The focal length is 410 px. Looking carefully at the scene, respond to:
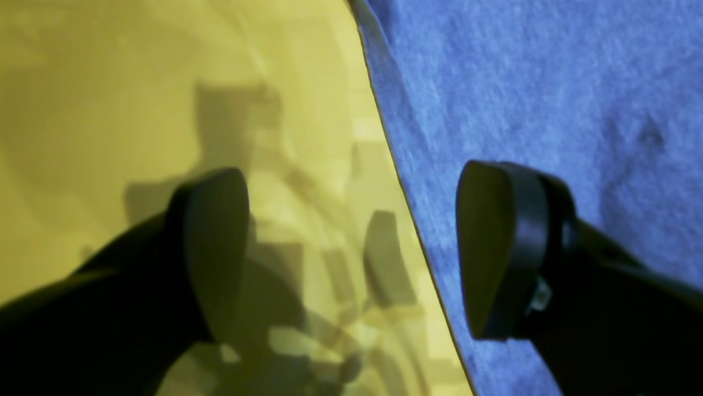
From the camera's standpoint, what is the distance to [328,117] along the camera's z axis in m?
0.208

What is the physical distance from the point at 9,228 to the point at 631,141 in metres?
0.315

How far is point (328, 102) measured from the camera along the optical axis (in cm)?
20.9

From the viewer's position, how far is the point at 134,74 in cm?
21.3

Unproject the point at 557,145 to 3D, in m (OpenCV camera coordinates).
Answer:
(0.100, -0.025, 0.199)

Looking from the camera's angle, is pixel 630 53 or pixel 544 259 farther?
pixel 630 53

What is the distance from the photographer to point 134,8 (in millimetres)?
215

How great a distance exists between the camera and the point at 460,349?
199mm

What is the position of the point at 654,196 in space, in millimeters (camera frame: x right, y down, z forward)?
(148, -1, 197)

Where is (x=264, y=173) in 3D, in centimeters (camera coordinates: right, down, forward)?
(-4.4, -1.2, 20.8)

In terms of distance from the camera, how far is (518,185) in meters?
0.077

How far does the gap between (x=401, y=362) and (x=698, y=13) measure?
8.83 inches

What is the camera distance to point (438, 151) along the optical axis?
0.664 ft

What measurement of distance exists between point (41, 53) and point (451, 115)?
21.0 cm

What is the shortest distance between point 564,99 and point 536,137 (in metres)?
0.023

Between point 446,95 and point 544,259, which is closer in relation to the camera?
point 544,259

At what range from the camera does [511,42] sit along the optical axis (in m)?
0.203

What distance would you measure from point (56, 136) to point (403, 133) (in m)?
0.175

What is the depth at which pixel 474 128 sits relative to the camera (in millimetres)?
202

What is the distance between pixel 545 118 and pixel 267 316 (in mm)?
168

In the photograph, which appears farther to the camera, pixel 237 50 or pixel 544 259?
pixel 237 50
